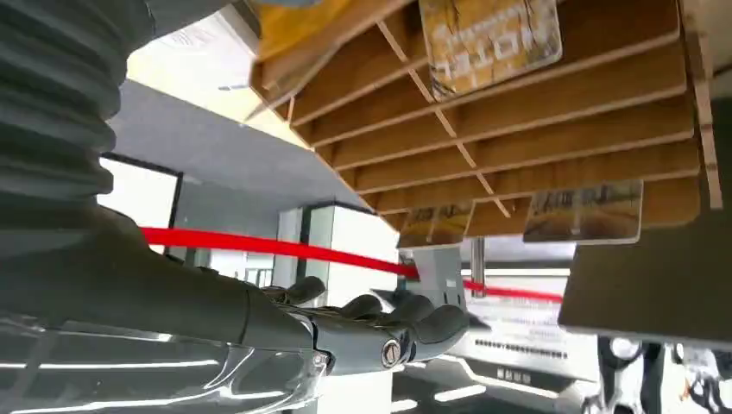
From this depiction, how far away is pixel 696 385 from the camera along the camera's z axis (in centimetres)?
335.5

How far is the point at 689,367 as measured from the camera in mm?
3349

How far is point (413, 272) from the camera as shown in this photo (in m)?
1.589

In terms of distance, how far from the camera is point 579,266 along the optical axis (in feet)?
0.811

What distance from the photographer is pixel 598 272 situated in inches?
9.33

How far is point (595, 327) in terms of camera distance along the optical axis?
22.0 centimetres

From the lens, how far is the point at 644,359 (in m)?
1.612

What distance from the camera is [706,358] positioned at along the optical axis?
10.621 feet

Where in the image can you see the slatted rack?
(518, 129)
